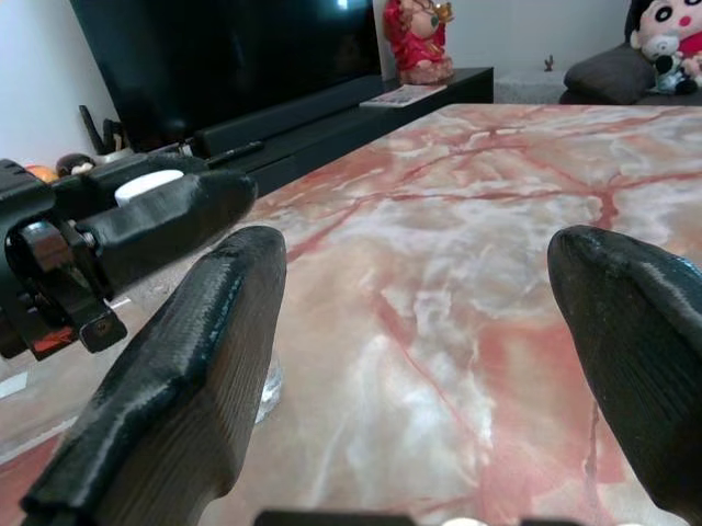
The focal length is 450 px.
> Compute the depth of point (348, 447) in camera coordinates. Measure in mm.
220 mm
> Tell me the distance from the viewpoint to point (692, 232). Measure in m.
0.327 m
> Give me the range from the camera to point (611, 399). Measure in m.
0.079 m
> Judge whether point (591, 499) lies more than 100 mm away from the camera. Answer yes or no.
yes
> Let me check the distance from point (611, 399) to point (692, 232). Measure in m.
0.327 m
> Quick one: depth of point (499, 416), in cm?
22.0 cm
